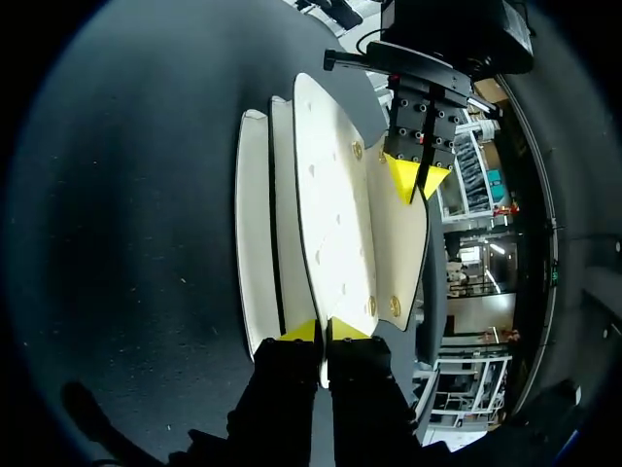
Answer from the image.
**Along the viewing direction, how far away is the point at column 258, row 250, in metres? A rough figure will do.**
The camera is 0.14 m from the point at column 258, row 250.

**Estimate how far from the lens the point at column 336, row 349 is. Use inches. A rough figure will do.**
The camera is 3 in from the point at column 336, row 349.

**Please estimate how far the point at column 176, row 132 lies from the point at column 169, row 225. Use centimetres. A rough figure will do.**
~6 cm

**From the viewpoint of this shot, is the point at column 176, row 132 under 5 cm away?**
no

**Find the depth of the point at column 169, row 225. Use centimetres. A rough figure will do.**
The point at column 169, row 225 sits about 9 cm away.

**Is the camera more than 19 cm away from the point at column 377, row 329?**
yes

